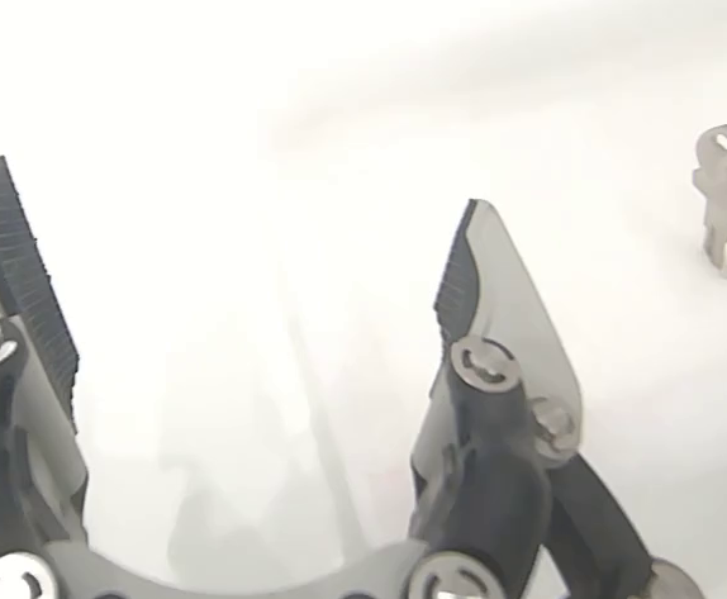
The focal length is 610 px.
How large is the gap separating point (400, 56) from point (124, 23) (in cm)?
13.0

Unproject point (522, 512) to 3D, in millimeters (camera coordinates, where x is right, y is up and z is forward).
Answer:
(18, -25, 82)

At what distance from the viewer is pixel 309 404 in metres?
0.18

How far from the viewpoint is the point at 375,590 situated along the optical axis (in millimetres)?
69

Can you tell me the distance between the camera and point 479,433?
88 mm

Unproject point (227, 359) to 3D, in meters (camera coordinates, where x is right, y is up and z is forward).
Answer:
(-0.042, -0.019, 0.189)

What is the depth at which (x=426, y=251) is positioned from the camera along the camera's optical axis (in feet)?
0.69

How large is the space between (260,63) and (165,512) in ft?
0.58

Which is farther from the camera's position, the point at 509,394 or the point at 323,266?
the point at 323,266

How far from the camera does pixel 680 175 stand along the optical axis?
226 mm

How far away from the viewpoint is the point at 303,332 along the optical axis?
195 millimetres

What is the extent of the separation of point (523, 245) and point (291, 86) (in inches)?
4.24

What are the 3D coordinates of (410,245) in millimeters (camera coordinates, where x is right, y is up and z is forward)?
(16, 18, 212)

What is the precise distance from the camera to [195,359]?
188 millimetres

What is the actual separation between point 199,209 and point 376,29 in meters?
0.12

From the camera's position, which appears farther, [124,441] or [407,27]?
[407,27]

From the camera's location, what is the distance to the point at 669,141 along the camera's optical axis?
0.23m

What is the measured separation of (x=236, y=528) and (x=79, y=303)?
88 millimetres

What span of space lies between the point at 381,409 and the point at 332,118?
113 millimetres

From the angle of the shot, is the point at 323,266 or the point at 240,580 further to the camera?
the point at 323,266

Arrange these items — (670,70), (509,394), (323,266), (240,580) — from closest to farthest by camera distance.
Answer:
(509,394)
(240,580)
(323,266)
(670,70)

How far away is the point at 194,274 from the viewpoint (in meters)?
0.20

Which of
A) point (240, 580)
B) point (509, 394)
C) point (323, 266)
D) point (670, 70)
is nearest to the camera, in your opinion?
point (509, 394)
